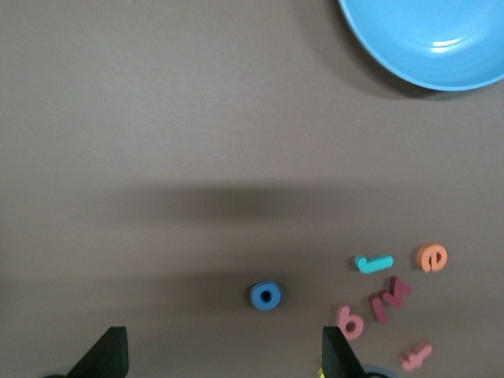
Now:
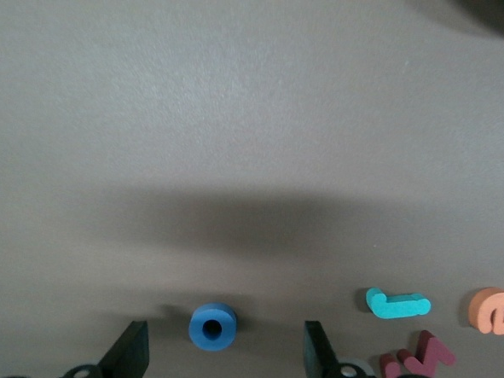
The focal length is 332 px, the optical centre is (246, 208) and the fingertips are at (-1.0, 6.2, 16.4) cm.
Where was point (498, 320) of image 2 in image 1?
[433, 262]
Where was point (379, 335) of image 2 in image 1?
[365, 283]
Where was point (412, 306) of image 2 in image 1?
[382, 262]
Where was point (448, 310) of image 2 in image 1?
[404, 260]
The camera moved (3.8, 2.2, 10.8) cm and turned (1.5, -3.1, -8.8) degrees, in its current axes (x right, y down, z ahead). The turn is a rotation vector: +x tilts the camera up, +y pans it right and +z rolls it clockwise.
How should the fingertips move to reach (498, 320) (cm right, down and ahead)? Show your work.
Match in image 1: (433, 262)
Lens distortion: small
Without the rotation = (433, 262) rotated by (-1.5, 3.1, 8.8) degrees = (447, 303)
Disparity in x = 447 - 498 = -51 px
Pixels from centre = 447 - 246 = 201 px
Depth = (focal length · move right - pixels from centre · move ahead) / disparity = (332 · 3.8 - 201 · 10.8) / (-51) = (1261.6 - 2170.8) / (-51) = -909.2 / (-51) = 17.8 cm
Right of the camera ≈ 13.7 cm
Down from the camera ≈ 6.1 cm
From the fingertips = (right, down, depth) - fingertips = (13.7, 6.1, 17.8) - (-1.0, 6.2, 16.4) = (14.7, -0.1, 1.4) cm
Between the fingers? no
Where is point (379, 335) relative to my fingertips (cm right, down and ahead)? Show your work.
Match in image 1: (365, 283)
Lens distortion: small
Without the rotation = (365, 283) rotated by (-1.5, 3.1, 8.8) degrees = (373, 313)
Disparity in y = 313 - 335 = -22 px
Pixels from centre = 313 - 208 = 105 px
Depth = (focal length · move down - pixels from centre · move ahead) / disparity = (332 · 2.2 - 105 · 10.8) / (-22) = (730.4 - 1134) / (-22) = -403.6 / (-22) = 18.3 cm
Right of the camera = (x - centre x) · depth / focal length = (379 - 246) · 18.3 / 332 = 7.3 cm
Down from the camera = (y - centre y) · depth / focal length = (335 - 208) · 18.3 / 332 = 7.0 cm
From the fingertips = (right, down, depth) - fingertips = (7.3, 7.0, 18.3) - (-1.0, 6.2, 16.4) = (8.3, 0.8, 1.9) cm
Between the fingers? no
